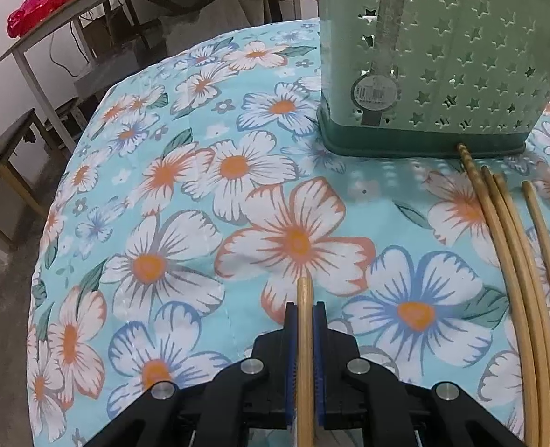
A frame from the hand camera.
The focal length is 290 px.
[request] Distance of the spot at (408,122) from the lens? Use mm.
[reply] The spot at (408,122) sits about 156 mm away.
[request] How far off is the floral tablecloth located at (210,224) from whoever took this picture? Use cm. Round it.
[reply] 15 cm, roughly.
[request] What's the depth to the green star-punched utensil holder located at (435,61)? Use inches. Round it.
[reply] Roughly 5 in.
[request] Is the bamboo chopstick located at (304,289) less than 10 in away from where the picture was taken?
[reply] Yes.
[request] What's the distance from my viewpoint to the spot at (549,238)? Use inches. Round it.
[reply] Maybe 4 in.
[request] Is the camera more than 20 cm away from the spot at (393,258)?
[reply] No.
